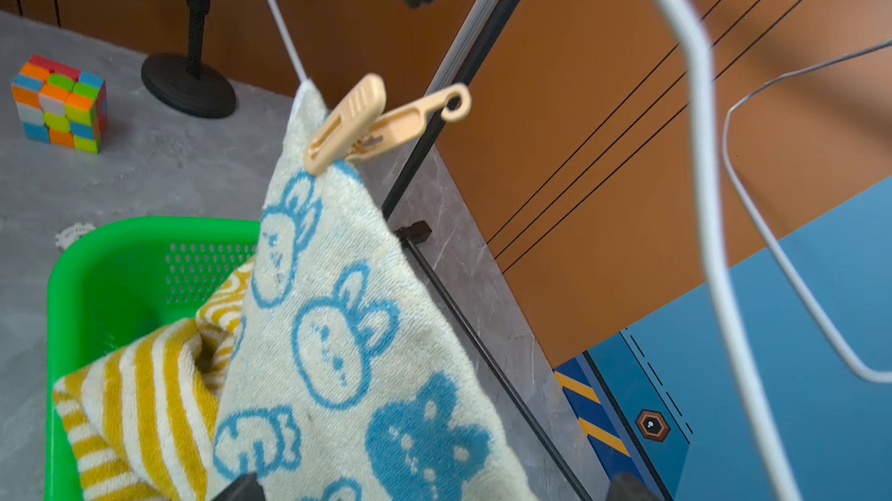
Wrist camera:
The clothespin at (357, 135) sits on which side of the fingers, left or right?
Left.
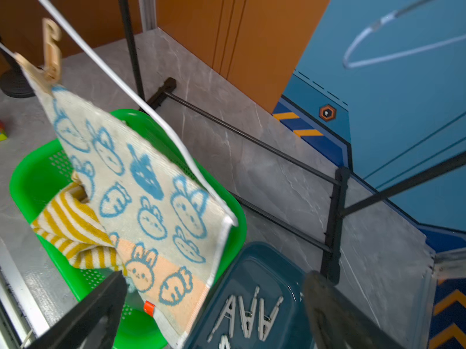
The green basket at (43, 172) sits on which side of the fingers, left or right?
Left.
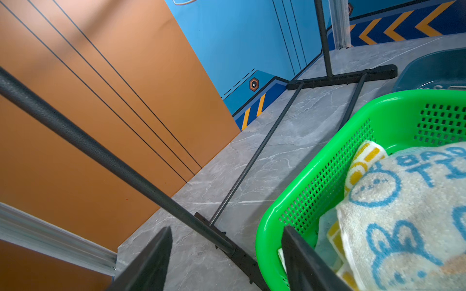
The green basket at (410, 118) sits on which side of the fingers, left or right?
Right.
